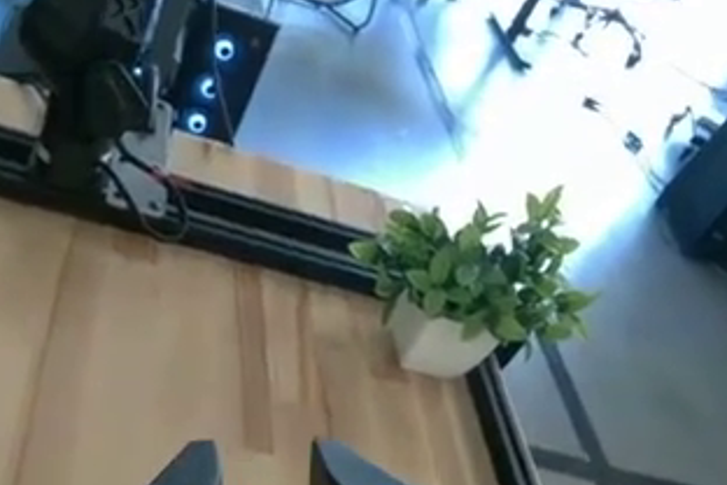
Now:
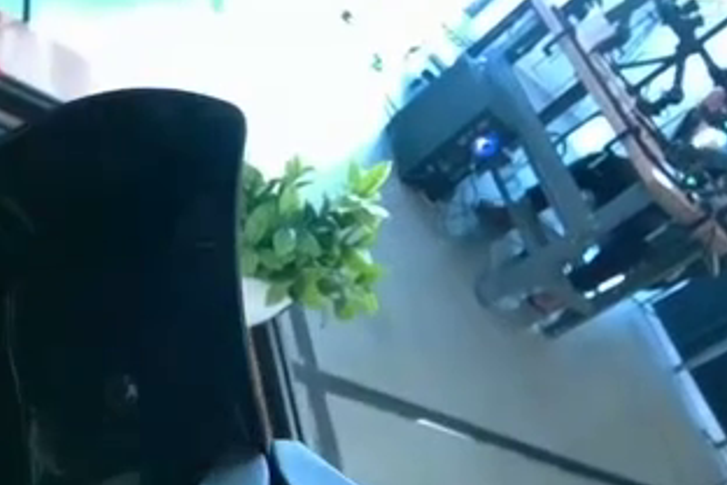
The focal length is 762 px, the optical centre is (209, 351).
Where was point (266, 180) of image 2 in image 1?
[451, 229]
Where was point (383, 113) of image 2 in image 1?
[648, 189]
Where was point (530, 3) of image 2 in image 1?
out of view
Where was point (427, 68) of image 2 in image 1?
[697, 134]
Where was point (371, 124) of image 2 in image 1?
[636, 204]
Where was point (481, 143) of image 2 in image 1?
out of view
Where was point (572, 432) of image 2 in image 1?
out of view
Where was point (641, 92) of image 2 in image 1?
out of view
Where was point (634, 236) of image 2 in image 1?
out of view
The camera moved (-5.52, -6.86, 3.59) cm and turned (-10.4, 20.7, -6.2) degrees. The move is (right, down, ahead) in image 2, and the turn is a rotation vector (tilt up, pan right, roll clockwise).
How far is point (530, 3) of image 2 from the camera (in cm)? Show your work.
Same point in image 1: out of view, so can't triangulate
Depth by eye: about 355.8 cm
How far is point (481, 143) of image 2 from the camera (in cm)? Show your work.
Same point in image 1: out of view, so can't triangulate
Depth by eye: about 342.4 cm
